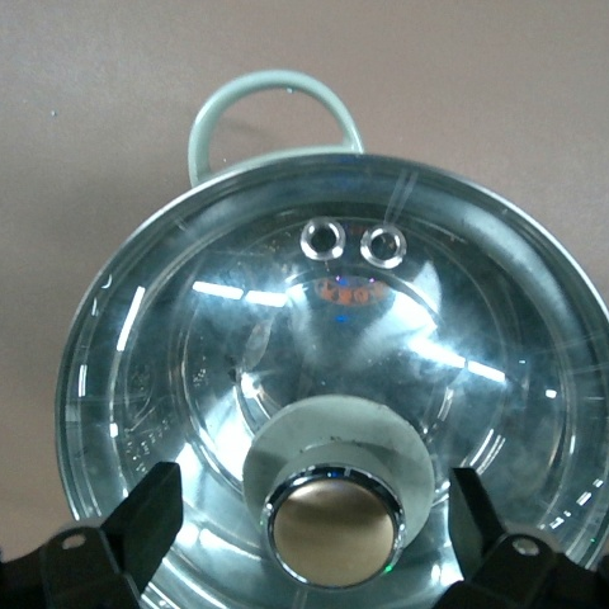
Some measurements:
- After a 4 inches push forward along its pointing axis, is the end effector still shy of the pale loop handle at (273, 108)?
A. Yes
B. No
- A. Yes
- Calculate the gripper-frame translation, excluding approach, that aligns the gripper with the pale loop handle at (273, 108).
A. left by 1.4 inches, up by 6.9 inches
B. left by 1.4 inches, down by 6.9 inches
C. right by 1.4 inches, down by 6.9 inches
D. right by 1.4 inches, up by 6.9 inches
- A. left by 1.4 inches, up by 6.9 inches
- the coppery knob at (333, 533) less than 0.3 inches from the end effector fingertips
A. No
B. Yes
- A. No
